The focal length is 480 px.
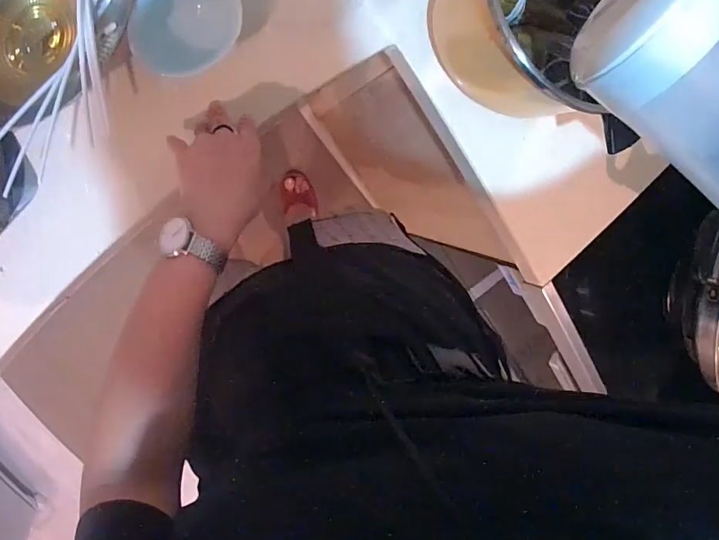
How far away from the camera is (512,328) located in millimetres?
1466

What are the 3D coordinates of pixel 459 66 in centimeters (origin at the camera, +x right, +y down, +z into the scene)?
(11.2, -24.1, 51.9)

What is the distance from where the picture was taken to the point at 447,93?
1.742 feet

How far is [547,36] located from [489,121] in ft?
0.503

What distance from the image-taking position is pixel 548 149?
57.6 centimetres

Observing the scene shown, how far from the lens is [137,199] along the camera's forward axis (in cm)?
46.4

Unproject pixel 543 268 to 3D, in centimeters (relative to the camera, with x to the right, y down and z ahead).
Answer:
(24.5, -0.1, 60.6)

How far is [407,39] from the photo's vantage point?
50.6cm

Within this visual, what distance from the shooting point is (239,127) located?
448mm

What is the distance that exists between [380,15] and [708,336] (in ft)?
2.005

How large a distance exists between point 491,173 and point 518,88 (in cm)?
11.6

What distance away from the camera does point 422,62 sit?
51.7 centimetres

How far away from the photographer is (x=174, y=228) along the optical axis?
33.0 cm

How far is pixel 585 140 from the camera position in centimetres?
58.5

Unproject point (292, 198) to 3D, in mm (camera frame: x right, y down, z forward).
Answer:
(-183, -191, 1276)
